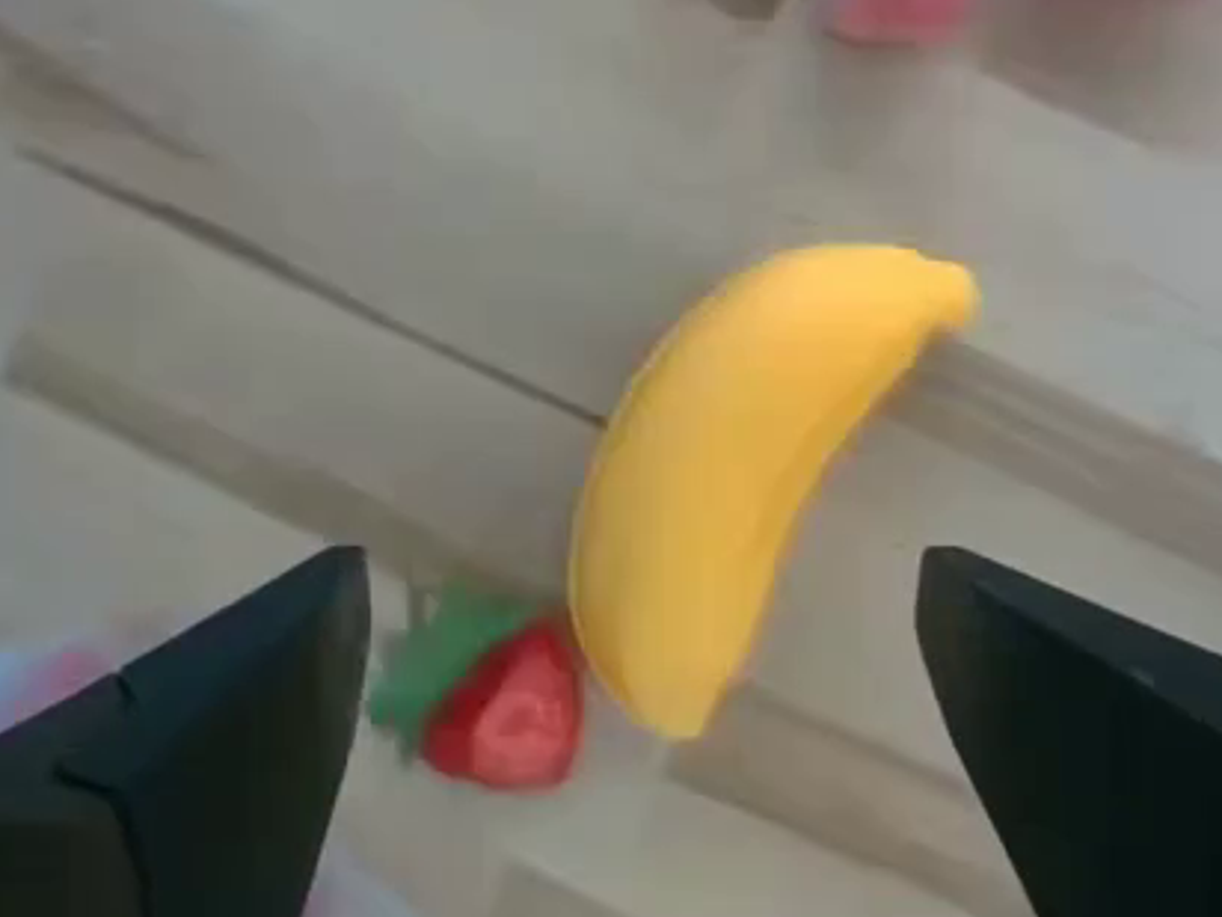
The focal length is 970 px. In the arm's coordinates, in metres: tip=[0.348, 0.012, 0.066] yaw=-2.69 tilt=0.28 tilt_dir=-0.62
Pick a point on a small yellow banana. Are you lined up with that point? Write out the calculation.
Small yellow banana: pixel (748, 473)
Where the gripper would land: (689, 512)
Offset right in the picture ~ 0.008 m
Offset up in the picture ~ 0.006 m
Picture right, in the arm's axes = (cos(yaw), sin(yaw)) = (cos(-2.69), sin(-2.69)) = (-0.900, -0.436)
Picture up, in the arm's axes = (-sin(yaw), cos(yaw)) = (0.436, -0.900)
Move = offset right * picture right + offset up * picture up = 0.008 * (-0.900, -0.436) + 0.006 * (0.436, -0.900) = (-0.005, -0.009) m
Target = tip + move = (0.348, 0.012) + (-0.005, -0.009) = (0.343, 0.003) m
Length of the move = sqrt((-0.005)**2 + (-0.009)**2) = 0.010 m
Lined up (within 0.02 m)? 0.010 < 0.02, so yes
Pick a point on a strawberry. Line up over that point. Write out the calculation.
Strawberry: pixel (502, 713)
Where the gripper would land: (689, 512)
Offset right in the picture ~ -0.032 m
Offset up in the picture ~ -0.037 m
Picture right, in the arm's axes = (cos(yaw), sin(yaw)) = (cos(-2.69), sin(-2.69)) = (-0.900, -0.436)
Picture up, in the arm's axes = (-sin(yaw), cos(yaw)) = (0.436, -0.900)
Move = offset right * picture right + offset up * picture up = -0.032 * (-0.900, -0.436) + (-0.037) * (0.436, -0.900) = (0.013, 0.047) m
Target = tip + move = (0.348, 0.012) + (0.013, 0.047) = (0.361, 0.059) m
Length of the move = sqrt(0.013**2 + 0.047**2) = 0.049 m
Already lined up (within 0.02 m)? 0.049 >= 0.02, so no
